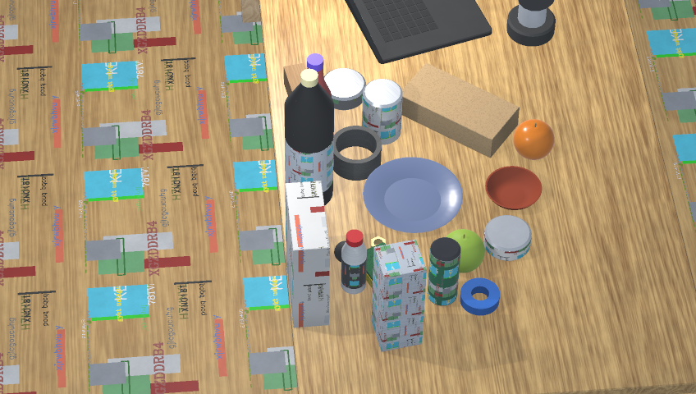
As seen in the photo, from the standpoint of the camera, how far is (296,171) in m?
4.15

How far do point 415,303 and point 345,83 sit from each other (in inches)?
24.10

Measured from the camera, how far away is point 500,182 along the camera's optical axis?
4262 millimetres

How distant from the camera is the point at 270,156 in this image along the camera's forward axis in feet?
16.90

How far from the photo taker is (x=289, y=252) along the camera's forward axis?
4011 mm

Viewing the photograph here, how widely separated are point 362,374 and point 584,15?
98.6 centimetres

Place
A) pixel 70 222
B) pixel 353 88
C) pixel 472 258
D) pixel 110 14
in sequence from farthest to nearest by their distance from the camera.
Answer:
pixel 110 14, pixel 70 222, pixel 353 88, pixel 472 258

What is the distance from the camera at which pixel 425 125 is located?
436.0 centimetres

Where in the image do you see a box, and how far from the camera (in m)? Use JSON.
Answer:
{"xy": [307, 254], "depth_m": 3.896}

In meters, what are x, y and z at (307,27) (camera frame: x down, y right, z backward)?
(-0.332, -0.080, -4.530)

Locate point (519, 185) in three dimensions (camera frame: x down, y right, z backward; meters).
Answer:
(-0.020, 0.317, -4.264)

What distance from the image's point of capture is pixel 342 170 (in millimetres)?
4261

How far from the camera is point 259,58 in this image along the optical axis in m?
5.35

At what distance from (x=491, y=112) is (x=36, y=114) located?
1.33 metres

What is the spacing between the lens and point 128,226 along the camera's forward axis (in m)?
5.01

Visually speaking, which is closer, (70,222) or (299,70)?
(299,70)

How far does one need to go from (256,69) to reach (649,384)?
165.0cm

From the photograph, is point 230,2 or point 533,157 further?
point 230,2
